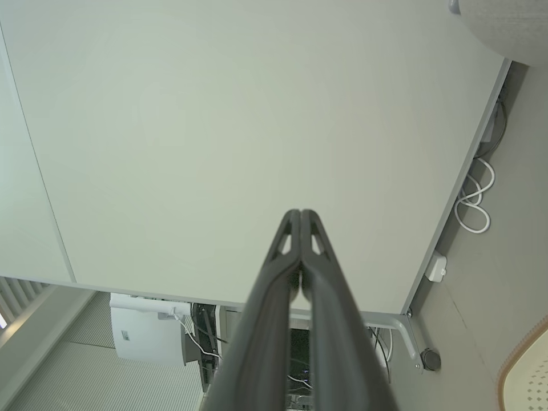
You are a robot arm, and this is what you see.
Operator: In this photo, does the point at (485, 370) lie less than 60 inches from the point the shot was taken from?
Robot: Yes
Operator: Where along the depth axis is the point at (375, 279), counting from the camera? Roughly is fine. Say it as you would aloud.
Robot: Thirty-seven inches
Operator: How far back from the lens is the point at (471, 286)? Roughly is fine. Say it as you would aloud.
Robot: Twenty-nine inches
